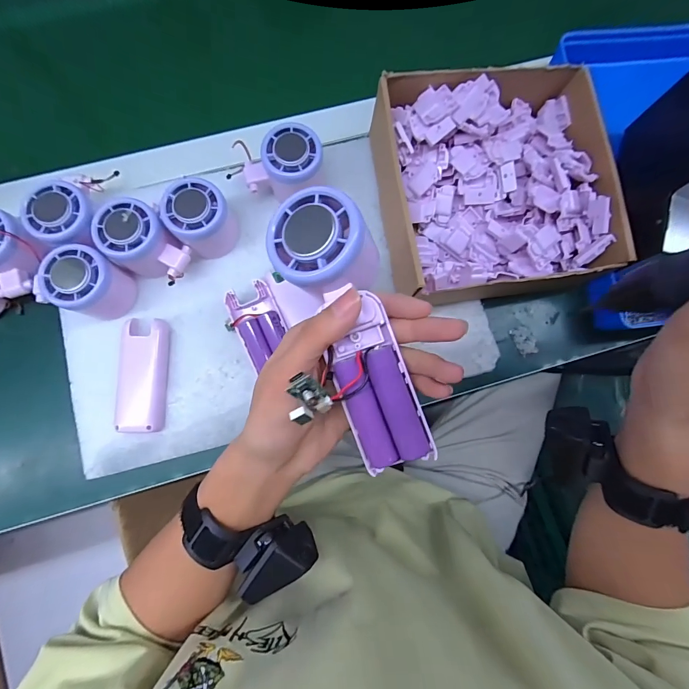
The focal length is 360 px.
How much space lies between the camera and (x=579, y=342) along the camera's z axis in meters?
0.376

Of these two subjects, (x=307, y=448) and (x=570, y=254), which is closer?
(x=307, y=448)

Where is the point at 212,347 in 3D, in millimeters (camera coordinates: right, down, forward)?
(-129, 3, 353)

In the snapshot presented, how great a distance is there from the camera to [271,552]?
244 millimetres

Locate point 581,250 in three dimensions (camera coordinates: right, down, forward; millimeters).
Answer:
(218, -86, 332)

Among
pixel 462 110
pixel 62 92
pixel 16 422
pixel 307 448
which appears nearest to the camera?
pixel 307 448

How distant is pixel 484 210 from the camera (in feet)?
1.156

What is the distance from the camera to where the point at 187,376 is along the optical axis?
348 mm

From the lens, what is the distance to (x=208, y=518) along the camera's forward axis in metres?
0.244

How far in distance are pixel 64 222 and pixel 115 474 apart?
0.230 metres

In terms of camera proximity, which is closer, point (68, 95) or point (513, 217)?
point (513, 217)

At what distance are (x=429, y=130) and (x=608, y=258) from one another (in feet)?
0.655

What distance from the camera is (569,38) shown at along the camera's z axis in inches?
14.41

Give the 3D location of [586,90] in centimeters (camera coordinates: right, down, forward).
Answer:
(22.6, -23.7, 33.8)

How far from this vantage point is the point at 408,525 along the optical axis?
0.383 meters

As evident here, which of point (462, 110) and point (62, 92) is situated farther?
point (62, 92)

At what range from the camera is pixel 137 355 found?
340mm

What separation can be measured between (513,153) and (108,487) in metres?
0.493

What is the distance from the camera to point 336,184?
38.1 cm

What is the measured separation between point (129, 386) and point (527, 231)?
15.37 inches

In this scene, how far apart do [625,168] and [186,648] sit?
22.22 inches

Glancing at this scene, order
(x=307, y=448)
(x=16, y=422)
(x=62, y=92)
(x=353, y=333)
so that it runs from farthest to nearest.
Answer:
(x=62, y=92), (x=16, y=422), (x=307, y=448), (x=353, y=333)

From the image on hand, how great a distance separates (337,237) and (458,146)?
0.753 ft
